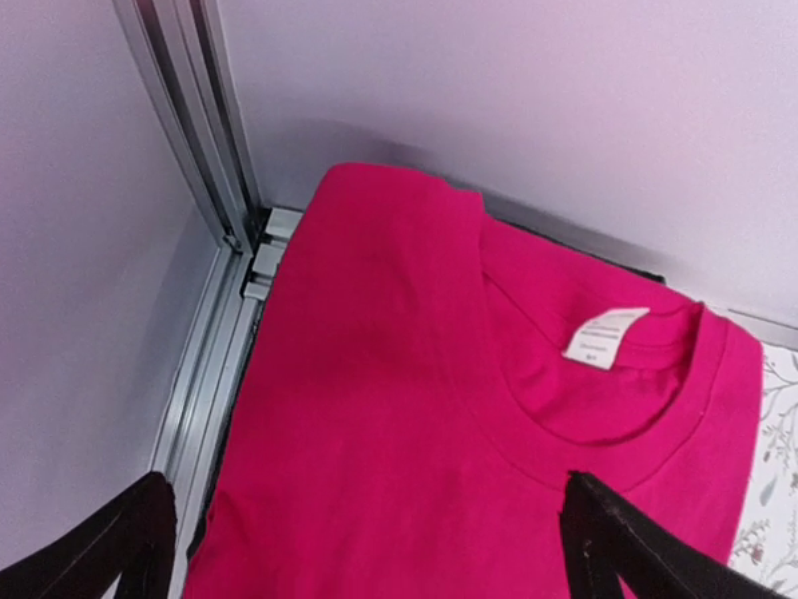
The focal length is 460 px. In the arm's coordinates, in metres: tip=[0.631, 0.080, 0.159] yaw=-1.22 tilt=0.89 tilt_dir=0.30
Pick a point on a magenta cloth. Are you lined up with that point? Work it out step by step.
Magenta cloth: at (416, 419)
Where the gripper would land if it went straight down: (357, 492)
Gap right in the image ≈ 0.021 m
Gap up in the image ≈ 0.026 m
Image right, in the arm's axes = (cos(yaw), sin(yaw)) = (cos(-1.22), sin(-1.22)) = (0.344, -0.939)
Image up, in the arm's axes = (-sin(yaw), cos(yaw)) = (0.939, 0.344)
Move = gap right × image right + gap up × image up = 0.021 × (0.344, -0.939) + 0.026 × (0.939, 0.344) = (0.032, -0.011) m
Target = tip + move = (0.631, 0.080) + (0.032, -0.011) = (0.663, 0.069) m
Distance to move = √(0.032² + (-0.011)²) = 0.034 m
Lined up (within 0.02 m)? 0.034 ≥ 0.02, so no
